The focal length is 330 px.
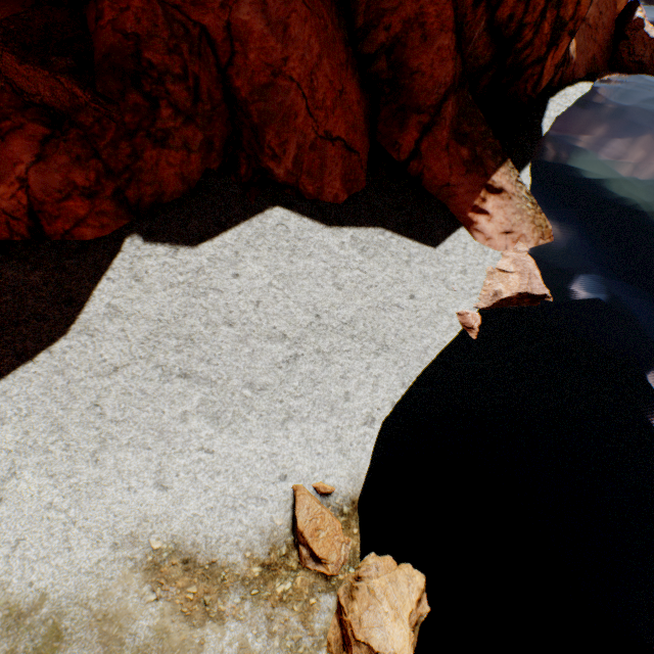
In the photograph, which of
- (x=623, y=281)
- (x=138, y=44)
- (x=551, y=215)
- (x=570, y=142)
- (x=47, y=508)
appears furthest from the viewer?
(x=570, y=142)

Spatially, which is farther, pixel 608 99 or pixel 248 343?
pixel 608 99

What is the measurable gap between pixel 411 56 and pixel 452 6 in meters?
1.85

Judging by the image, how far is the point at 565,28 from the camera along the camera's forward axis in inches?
599

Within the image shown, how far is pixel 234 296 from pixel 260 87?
5.60 m

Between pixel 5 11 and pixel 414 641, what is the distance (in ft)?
52.7

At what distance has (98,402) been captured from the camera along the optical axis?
668 centimetres

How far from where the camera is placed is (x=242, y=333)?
25.4 feet

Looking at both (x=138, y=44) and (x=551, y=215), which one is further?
(x=551, y=215)

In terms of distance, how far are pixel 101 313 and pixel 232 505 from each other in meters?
5.02

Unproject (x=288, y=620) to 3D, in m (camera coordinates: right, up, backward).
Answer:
(-0.68, -5.18, -5.77)

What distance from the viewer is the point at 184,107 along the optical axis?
786 cm

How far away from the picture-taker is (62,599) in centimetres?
518

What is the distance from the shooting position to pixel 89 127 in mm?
7152

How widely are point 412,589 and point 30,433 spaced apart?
7811mm

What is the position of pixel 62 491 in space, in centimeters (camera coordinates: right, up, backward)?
(-476, -296, -589)

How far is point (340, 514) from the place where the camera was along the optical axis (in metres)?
6.86

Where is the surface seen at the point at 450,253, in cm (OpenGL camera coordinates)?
(405, 240, -1074)

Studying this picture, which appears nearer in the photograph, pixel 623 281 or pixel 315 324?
pixel 315 324

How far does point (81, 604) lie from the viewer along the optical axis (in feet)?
17.0

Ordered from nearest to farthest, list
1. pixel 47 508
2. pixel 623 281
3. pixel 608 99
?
pixel 47 508 → pixel 623 281 → pixel 608 99

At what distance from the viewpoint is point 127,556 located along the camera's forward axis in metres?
5.61

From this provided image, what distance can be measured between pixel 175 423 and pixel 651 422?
1181cm
